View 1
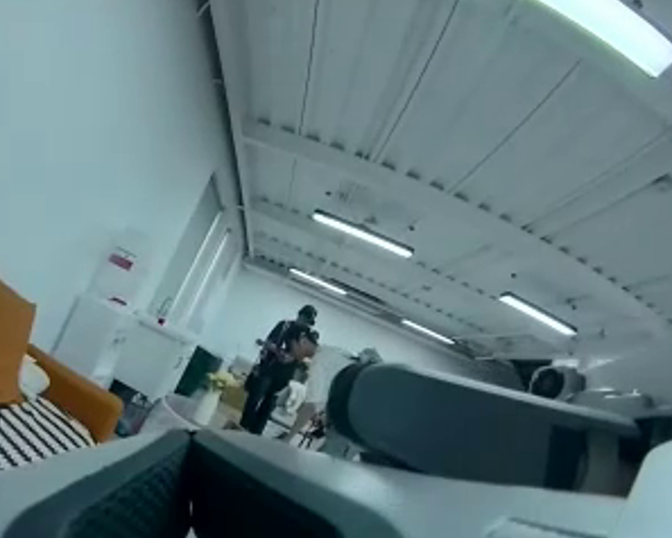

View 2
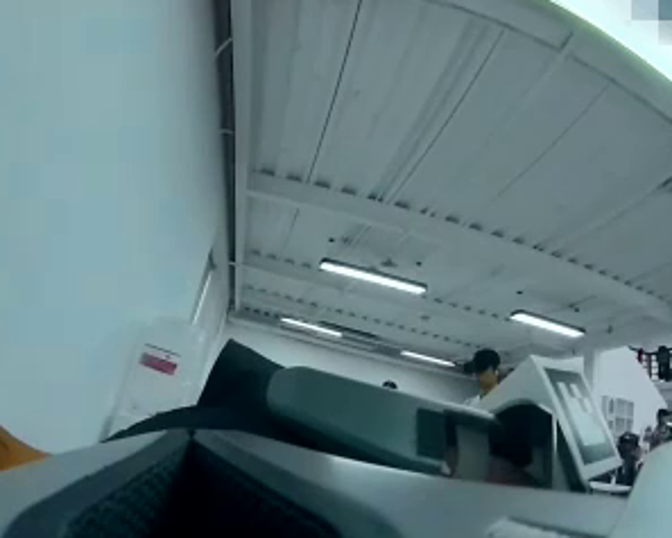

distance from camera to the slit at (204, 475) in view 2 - 0.09 meters
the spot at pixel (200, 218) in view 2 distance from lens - 2.21 meters
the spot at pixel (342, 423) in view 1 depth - 0.11 meters
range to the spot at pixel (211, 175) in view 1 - 3.19 meters
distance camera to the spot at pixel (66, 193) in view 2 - 0.63 meters
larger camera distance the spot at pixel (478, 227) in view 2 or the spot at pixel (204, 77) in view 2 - the spot at pixel (478, 227) in view 2
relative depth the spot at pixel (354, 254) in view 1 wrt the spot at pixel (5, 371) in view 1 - 4.57 meters
